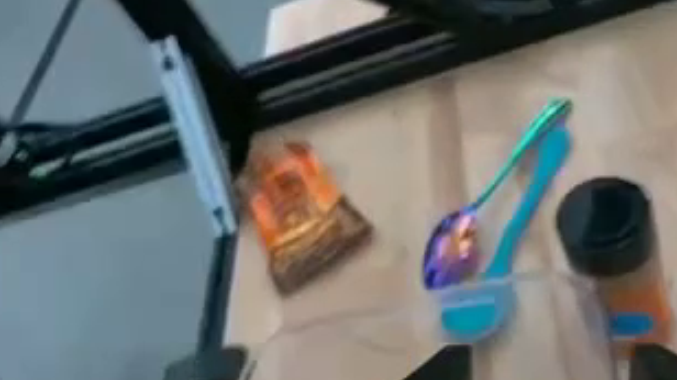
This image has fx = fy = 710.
> Distance of the spot at (181, 363) from the lens (mm)?
498 mm
> From the viewpoint of this shot, is the spot at (352, 288) under 400 mm away? Write 1 for yes and 0 for no.
0
> Let me know how far beyond the spot at (256, 165) the spot at (64, 187) sits along the viewing direction. [mm]
131 mm
> What's the distance to the spot at (343, 328) from the camera position (mm)?
465 mm
